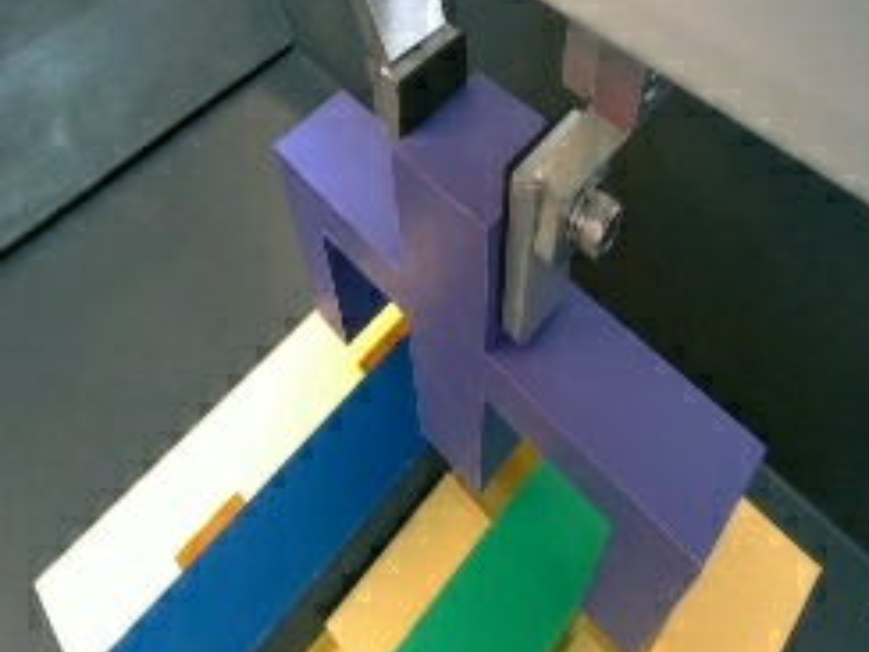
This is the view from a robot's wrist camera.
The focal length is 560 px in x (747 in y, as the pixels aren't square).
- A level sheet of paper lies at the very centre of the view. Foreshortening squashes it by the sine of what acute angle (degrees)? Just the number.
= 51
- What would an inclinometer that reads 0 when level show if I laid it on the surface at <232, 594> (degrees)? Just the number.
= 1
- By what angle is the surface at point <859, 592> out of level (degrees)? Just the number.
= 0
